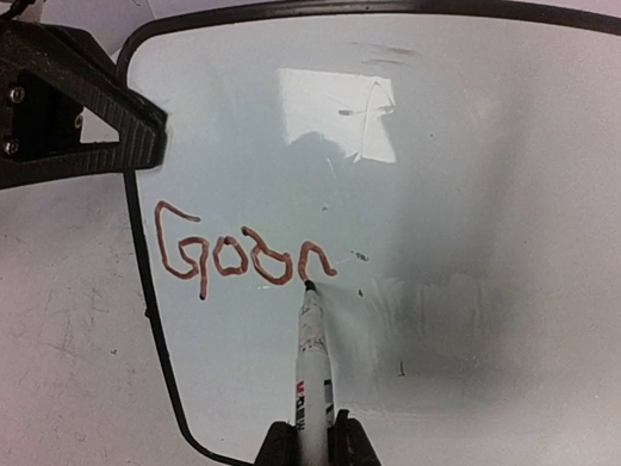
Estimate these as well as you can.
[request] Depth reading at the point at (612,376)?
[reply] 12.5 centimetres
[request] Depth reading at the point at (234,402)?
[reply] 17.7 centimetres
[request] Depth reading at the point at (310,463)?
[reply] 8.1 centimetres
[request] Depth reading at the point at (156,186)?
[reply] 14.5 centimetres
[request] Depth reading at the point at (461,154)?
[reply] 11.5 centimetres
[request] Depth reading at the point at (342,199)?
[reply] 13.0 centimetres
